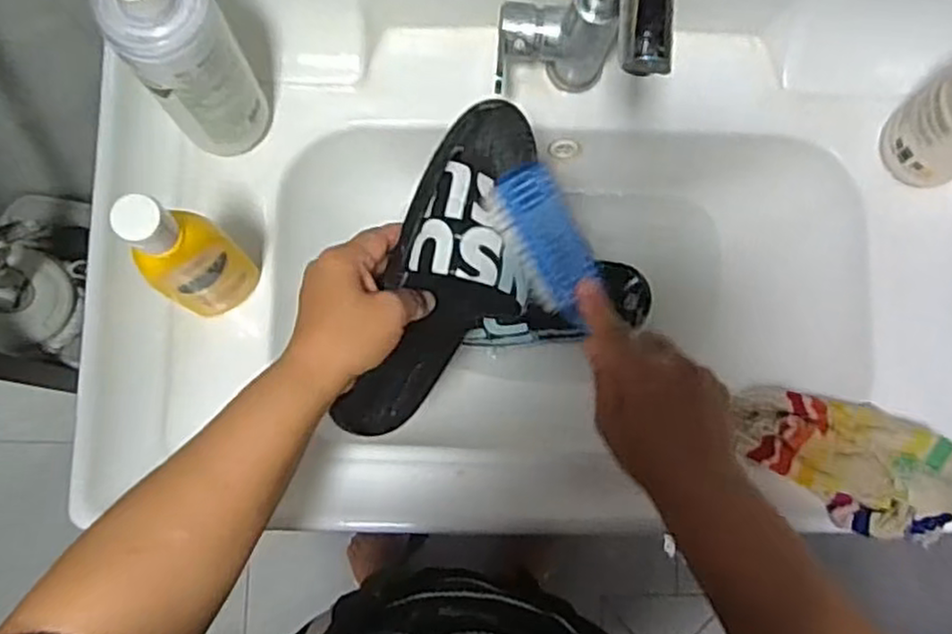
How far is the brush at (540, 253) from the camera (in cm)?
46.5
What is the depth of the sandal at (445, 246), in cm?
49.6
